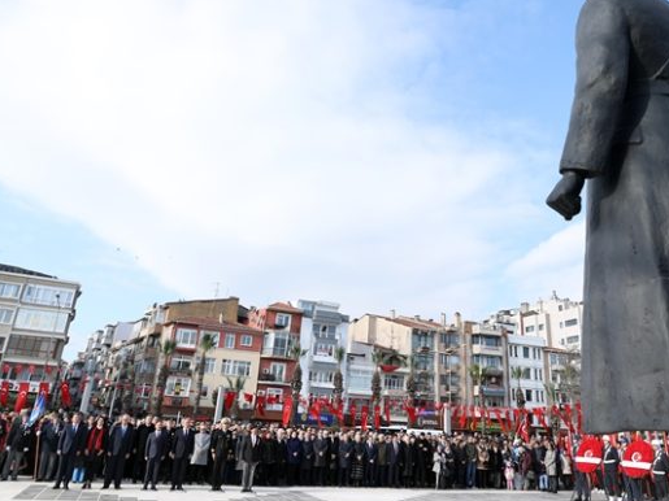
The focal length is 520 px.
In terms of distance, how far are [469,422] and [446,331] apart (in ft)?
55.6

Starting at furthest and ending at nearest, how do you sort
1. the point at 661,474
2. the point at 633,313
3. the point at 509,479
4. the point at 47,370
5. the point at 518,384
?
the point at 518,384, the point at 47,370, the point at 509,479, the point at 661,474, the point at 633,313

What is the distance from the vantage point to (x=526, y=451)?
67.3ft

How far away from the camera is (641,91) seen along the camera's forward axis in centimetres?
305

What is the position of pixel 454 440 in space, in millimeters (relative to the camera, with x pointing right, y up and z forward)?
(4839, -7678, 20986)

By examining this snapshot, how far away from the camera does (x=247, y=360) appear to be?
58.4 m

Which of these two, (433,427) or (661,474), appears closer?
(661,474)

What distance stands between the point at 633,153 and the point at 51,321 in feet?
202

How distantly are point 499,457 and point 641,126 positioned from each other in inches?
833

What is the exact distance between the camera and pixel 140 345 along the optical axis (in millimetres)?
72162

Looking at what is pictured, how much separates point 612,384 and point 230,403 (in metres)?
46.4

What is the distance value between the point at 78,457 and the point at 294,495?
572 cm

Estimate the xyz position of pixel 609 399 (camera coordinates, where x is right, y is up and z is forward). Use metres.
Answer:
(1.41, -0.76, 2.64)

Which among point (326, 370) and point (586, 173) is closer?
point (586, 173)

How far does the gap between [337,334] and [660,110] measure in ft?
200

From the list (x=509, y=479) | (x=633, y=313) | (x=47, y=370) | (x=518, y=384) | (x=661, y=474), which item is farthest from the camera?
(x=518, y=384)

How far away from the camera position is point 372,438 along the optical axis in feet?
61.7

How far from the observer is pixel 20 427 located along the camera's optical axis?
46.2 ft

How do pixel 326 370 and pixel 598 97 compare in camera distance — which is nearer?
pixel 598 97

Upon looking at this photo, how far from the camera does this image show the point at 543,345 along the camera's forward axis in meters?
70.8

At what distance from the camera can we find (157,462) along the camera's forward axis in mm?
13584

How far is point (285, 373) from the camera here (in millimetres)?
58296

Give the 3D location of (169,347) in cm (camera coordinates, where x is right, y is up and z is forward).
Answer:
(-1793, -1055, 5740)
